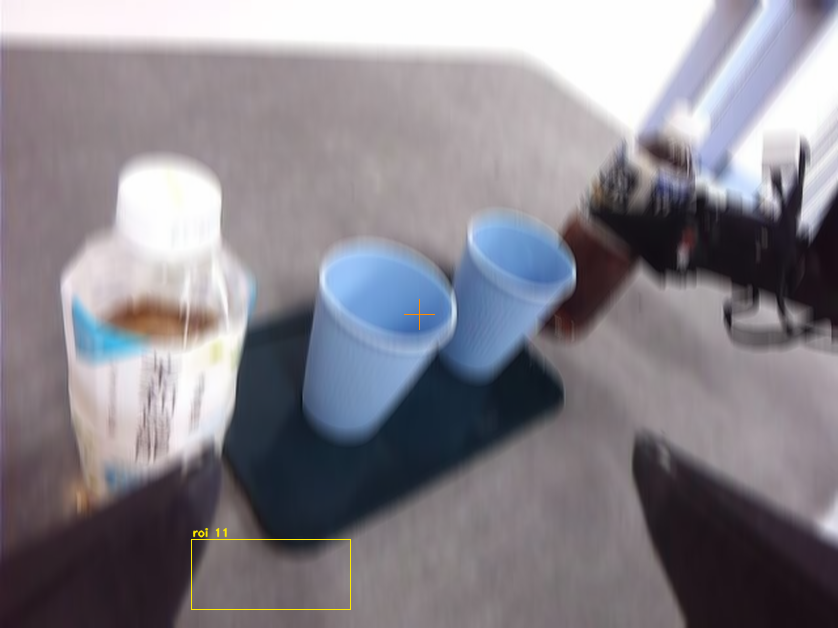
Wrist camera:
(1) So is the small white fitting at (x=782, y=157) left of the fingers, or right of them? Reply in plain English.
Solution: For the small white fitting at (x=782, y=157), it's right.
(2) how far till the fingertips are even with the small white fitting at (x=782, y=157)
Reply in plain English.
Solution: 0.319 m from the fingertips.
